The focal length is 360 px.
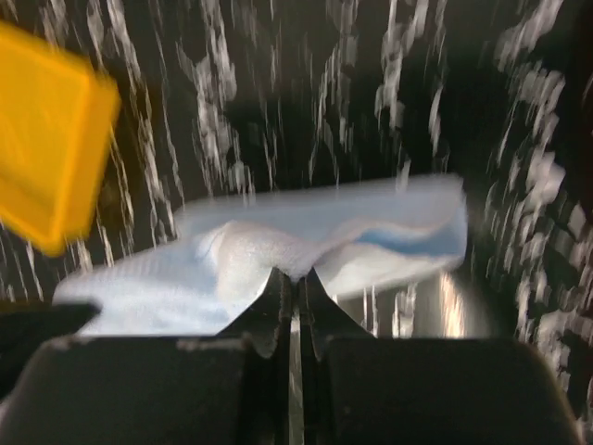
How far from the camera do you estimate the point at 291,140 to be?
0.405 m

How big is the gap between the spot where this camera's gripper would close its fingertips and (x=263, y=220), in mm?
287

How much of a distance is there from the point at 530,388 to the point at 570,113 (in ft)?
1.214

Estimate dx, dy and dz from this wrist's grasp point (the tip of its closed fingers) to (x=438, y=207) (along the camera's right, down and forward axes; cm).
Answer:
(14.0, -3.9, 21.1)

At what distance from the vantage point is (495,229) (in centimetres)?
34.6

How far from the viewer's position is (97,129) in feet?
1.541

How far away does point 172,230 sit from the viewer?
48.2 centimetres

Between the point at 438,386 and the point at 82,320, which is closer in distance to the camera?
the point at 438,386

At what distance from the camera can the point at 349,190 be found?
390 millimetres

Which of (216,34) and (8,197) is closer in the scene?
(216,34)

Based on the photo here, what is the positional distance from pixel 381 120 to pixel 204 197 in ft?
0.765

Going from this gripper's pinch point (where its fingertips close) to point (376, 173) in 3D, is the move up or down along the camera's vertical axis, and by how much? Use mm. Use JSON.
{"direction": "up", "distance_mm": 74}

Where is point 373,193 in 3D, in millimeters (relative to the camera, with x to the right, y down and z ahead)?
(77, -35, 382)

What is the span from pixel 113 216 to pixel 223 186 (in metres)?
0.191

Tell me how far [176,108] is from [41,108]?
0.797 ft

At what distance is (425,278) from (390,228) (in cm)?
6.4

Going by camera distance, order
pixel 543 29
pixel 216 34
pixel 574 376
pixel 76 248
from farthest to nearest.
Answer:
1. pixel 76 248
2. pixel 216 34
3. pixel 574 376
4. pixel 543 29

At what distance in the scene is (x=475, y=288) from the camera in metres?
0.360

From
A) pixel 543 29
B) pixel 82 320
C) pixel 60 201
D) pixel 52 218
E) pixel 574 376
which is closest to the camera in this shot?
pixel 82 320

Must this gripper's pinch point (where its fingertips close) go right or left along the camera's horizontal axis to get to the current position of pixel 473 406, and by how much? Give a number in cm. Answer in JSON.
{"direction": "right", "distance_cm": 1.6}

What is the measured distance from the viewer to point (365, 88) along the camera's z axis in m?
0.368

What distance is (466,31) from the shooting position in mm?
329

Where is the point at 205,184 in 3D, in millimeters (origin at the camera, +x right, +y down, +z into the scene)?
(-119, -52, 453)

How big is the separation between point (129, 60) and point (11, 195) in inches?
11.01

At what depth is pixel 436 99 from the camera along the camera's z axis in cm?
34.7

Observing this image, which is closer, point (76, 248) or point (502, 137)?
point (502, 137)

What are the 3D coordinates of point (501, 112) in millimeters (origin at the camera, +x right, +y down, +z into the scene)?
(184, -104, 329)
